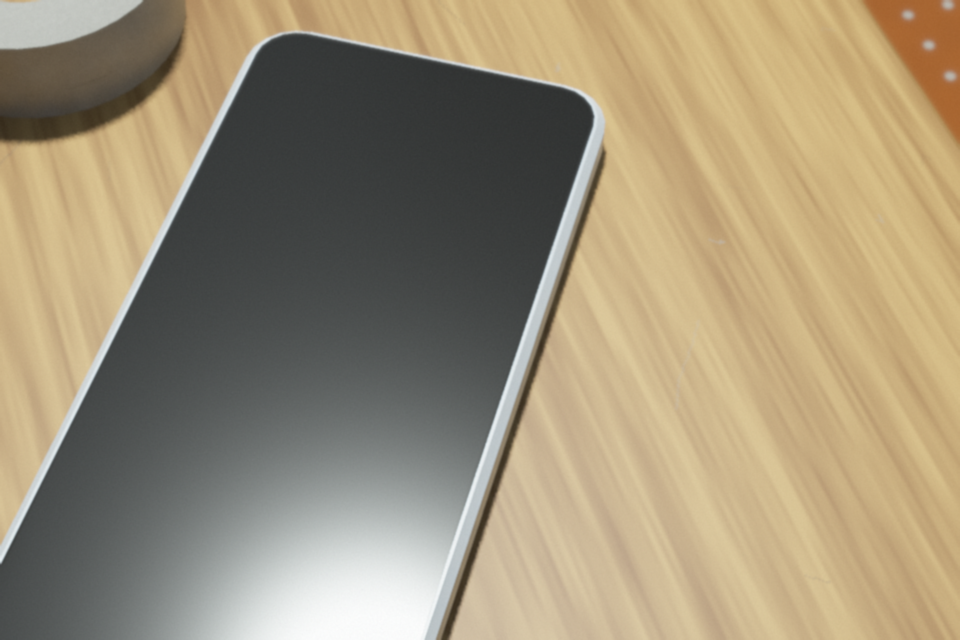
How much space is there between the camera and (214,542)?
30.1 centimetres

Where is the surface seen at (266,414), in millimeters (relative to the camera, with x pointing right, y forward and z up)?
(-36, 315, -16)

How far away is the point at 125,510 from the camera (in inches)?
11.97

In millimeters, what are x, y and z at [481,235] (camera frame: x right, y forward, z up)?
(0, 339, 15)

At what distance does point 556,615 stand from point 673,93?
119mm

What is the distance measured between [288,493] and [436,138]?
0.268ft

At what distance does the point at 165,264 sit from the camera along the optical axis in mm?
335

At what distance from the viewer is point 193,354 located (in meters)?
0.323

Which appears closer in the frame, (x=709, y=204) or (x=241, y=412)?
(x=241, y=412)

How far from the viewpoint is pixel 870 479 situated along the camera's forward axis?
0.318 metres

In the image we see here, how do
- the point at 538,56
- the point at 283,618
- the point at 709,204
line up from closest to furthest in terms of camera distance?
1. the point at 283,618
2. the point at 709,204
3. the point at 538,56

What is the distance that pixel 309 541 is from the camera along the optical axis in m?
0.301

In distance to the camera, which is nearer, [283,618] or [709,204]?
[283,618]

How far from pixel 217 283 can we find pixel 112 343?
2.2 cm

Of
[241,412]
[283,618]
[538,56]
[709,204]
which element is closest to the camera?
[283,618]

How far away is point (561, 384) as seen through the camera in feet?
1.081

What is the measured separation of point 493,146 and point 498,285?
33mm

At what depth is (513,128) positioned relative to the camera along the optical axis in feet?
1.163

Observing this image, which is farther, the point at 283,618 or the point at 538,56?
the point at 538,56

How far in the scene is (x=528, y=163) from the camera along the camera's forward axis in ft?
1.146

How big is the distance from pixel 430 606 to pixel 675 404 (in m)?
0.061

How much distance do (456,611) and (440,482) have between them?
0.070 feet

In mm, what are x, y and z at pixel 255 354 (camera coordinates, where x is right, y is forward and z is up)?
(-39, 323, -6)
